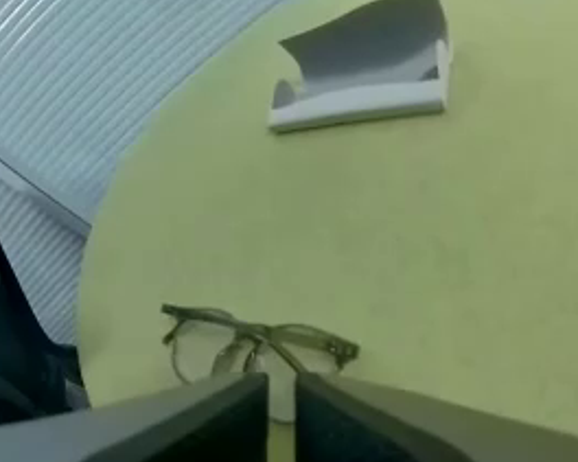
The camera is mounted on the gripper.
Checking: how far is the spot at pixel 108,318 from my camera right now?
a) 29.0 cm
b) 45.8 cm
a
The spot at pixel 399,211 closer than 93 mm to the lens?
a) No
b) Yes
a
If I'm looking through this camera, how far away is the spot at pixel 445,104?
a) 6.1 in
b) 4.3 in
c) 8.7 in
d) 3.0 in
c
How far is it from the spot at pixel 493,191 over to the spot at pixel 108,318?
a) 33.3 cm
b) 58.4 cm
a
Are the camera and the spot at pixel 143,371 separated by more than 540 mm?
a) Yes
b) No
b
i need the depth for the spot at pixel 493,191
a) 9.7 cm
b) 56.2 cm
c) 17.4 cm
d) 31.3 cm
c
